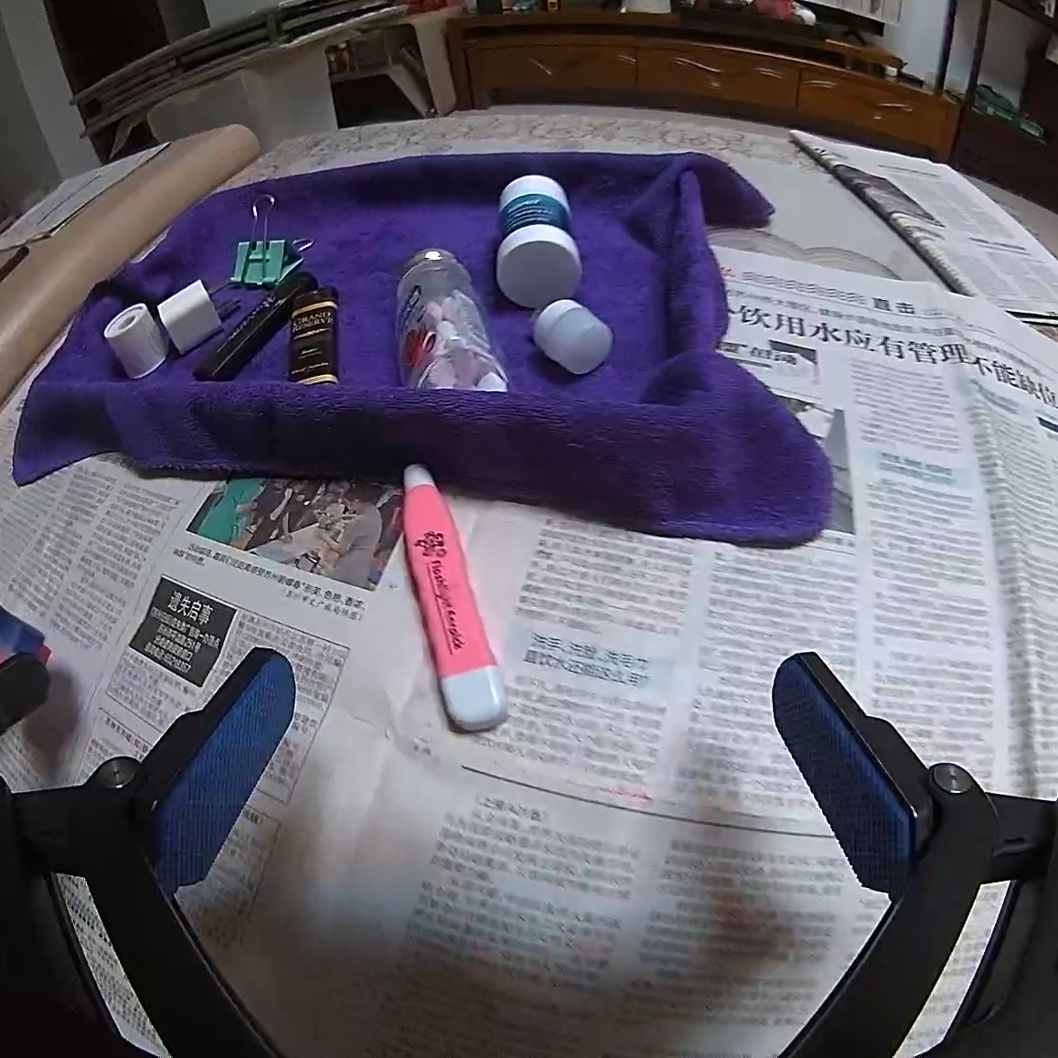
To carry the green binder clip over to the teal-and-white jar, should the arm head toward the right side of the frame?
yes
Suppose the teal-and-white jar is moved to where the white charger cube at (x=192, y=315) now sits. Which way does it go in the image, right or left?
left
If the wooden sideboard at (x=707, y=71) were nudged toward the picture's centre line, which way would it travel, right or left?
left
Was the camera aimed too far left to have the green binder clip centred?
no
